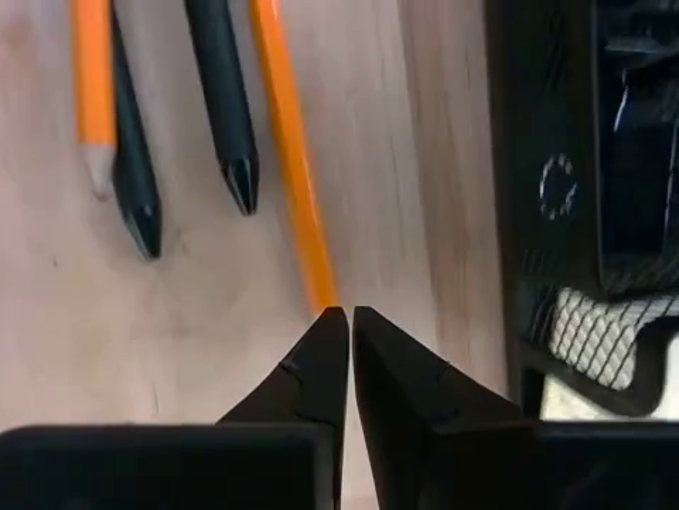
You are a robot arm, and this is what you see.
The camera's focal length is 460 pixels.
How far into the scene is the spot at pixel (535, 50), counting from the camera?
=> approximately 11.7 cm
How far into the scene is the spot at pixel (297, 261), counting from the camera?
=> approximately 12.3 cm
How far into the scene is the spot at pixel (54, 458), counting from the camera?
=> approximately 3.2 cm
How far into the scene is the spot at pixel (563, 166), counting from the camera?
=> approximately 12.3 cm
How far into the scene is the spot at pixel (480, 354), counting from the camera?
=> approximately 13.7 cm
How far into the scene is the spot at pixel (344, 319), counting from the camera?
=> approximately 9.7 cm
